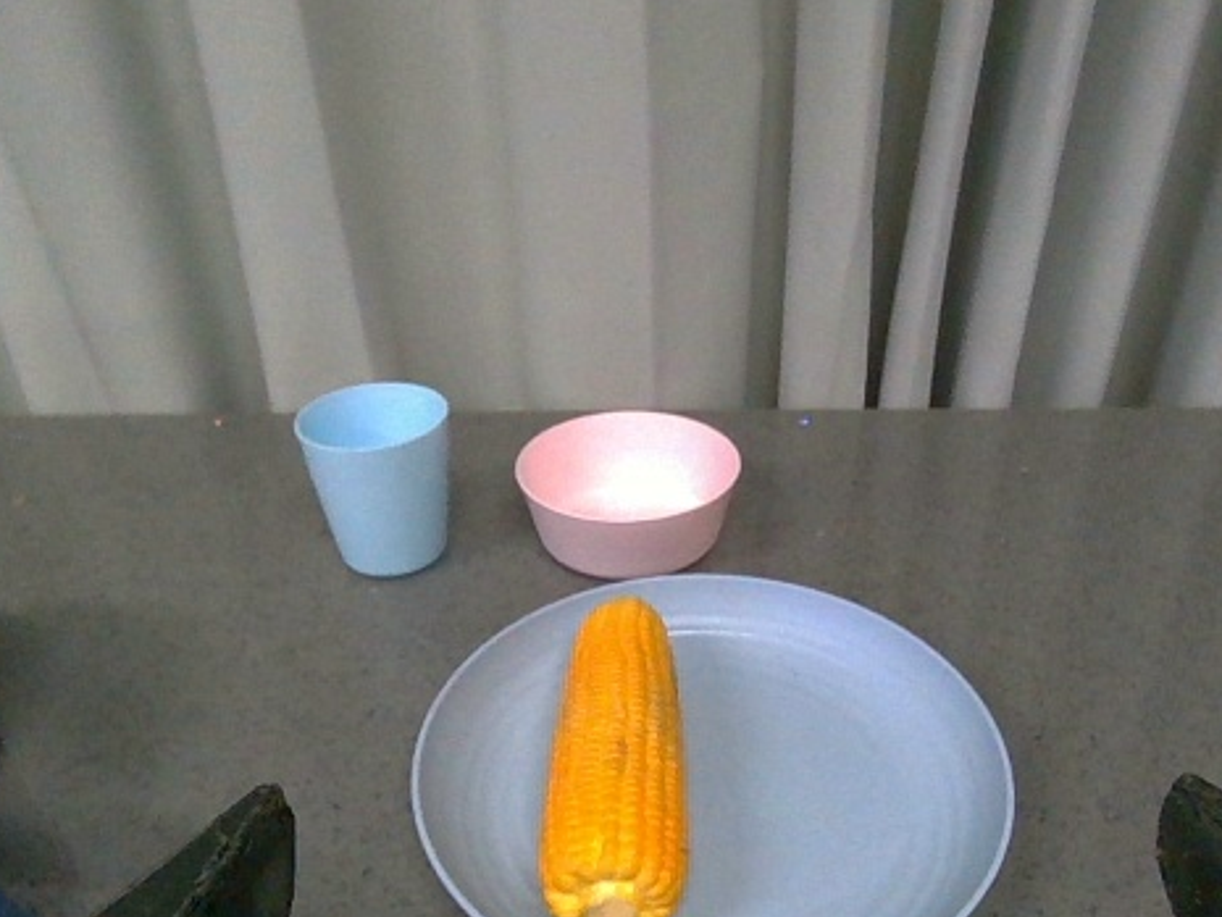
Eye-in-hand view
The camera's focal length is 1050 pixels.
> Going sideways from the left border of the picture to the corn, would the path cross the cup's horizontal position?
yes
> In the picture, if the cup slid a little to the right, would the sideways gap between the cup and the corn widen?
no
> A laser rangefinder at the camera fires one pulse that strikes both the cup and the corn. Does the reflection off the cup come back earlier?
no
> To move the plate near (x=850, y=760) to the centre of the picture, should it be slid right or left?
left
> After a left-right mirror of this image, would the part of the plate near (x=850, y=760) sit in the left or right half?
left
